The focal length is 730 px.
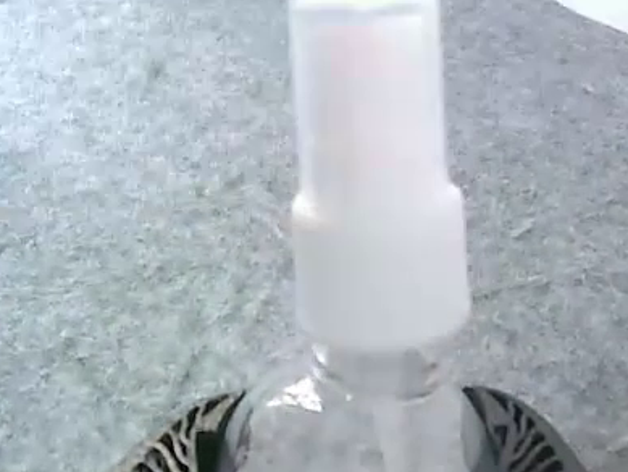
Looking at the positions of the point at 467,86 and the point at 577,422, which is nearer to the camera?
the point at 577,422

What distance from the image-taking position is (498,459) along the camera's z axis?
0.102m

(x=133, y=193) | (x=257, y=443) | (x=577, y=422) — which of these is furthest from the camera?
(x=133, y=193)

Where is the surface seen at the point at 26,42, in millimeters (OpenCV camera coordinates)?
(-153, -103, 412)

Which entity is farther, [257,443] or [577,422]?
[577,422]

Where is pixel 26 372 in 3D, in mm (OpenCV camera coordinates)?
(-106, 51, 281)

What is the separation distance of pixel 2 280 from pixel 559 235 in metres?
0.234

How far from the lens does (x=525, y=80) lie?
1.251 feet

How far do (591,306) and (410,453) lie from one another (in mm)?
214

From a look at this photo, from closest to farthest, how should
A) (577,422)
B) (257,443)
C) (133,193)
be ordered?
(257,443) < (577,422) < (133,193)

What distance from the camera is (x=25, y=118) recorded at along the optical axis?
0.372 m

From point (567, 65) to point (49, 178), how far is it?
0.268 metres

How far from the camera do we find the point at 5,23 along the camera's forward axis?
16.70 inches

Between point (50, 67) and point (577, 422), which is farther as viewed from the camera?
point (50, 67)

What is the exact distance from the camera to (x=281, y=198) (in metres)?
0.330

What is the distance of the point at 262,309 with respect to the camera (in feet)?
0.957

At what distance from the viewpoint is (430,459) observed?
98 millimetres

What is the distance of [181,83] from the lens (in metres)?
0.385

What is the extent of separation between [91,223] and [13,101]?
9.9 cm

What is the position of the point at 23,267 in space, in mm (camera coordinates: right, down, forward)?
(-119, 13, 313)

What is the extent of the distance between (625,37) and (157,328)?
297 mm

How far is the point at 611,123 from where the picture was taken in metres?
0.357

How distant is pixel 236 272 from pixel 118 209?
0.065 metres
